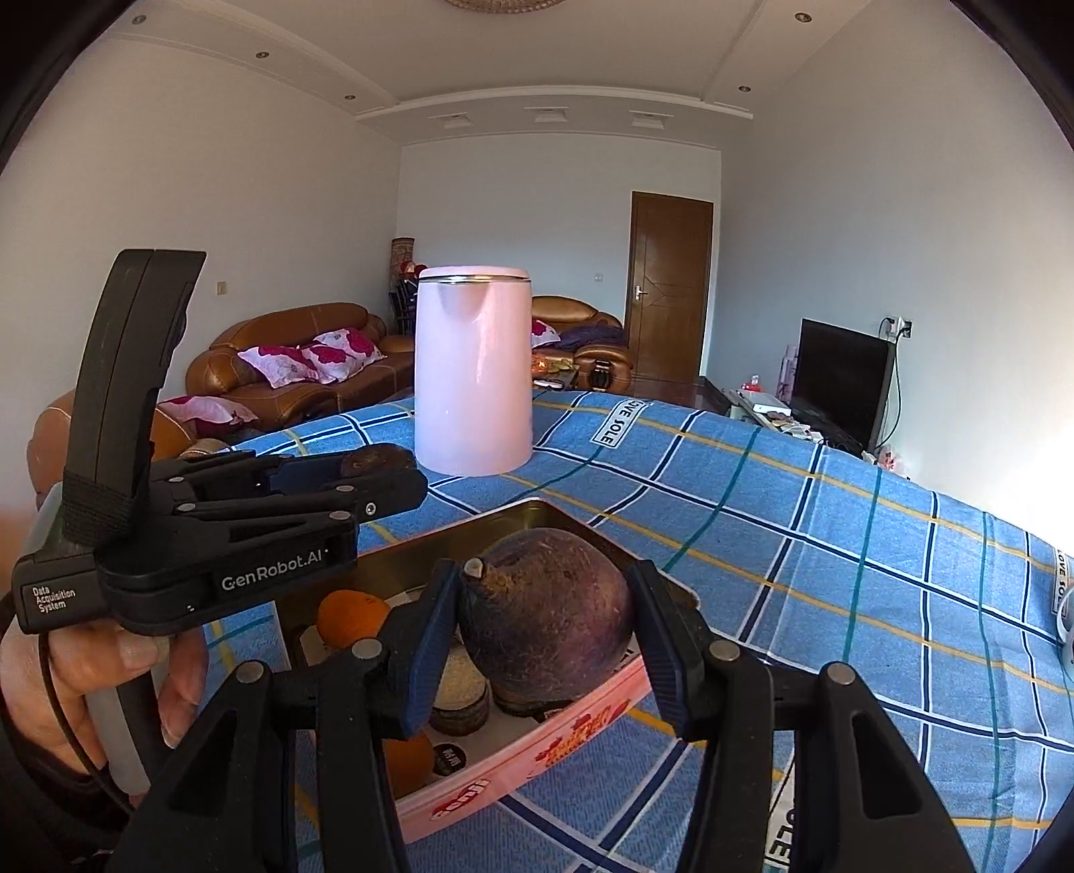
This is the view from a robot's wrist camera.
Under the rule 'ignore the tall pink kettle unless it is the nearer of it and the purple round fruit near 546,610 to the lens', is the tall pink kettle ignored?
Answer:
yes
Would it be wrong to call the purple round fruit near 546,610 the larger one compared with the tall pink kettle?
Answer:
yes
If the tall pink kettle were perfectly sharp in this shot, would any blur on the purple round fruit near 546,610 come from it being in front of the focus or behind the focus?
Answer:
in front of the focus
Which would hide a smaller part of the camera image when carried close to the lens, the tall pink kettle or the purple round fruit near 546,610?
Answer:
the purple round fruit
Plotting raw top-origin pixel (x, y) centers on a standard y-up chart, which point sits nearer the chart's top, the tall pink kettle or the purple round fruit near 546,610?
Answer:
the purple round fruit
